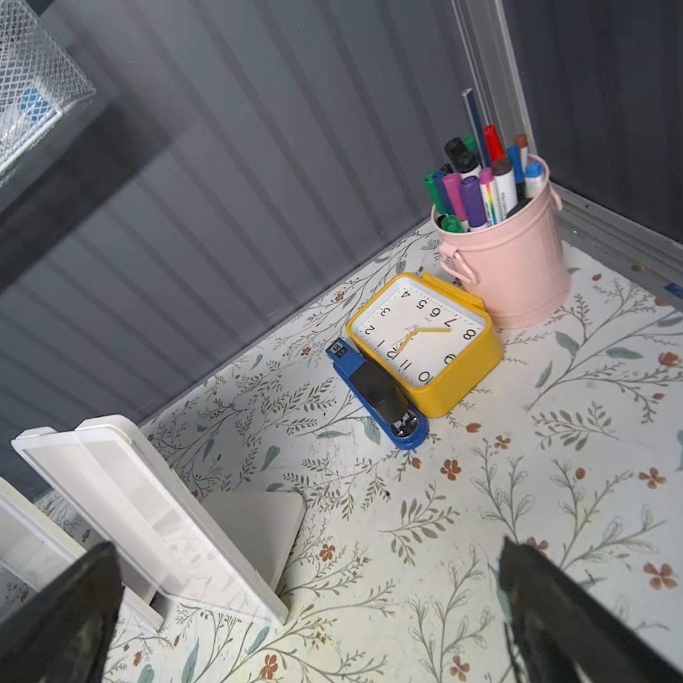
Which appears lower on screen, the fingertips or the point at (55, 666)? The point at (55, 666)
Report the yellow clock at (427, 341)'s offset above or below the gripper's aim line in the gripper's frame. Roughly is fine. 8 cm down
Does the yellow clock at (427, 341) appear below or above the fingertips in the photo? Above
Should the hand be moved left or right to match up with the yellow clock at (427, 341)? Right
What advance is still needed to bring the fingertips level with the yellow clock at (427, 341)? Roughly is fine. 29 cm
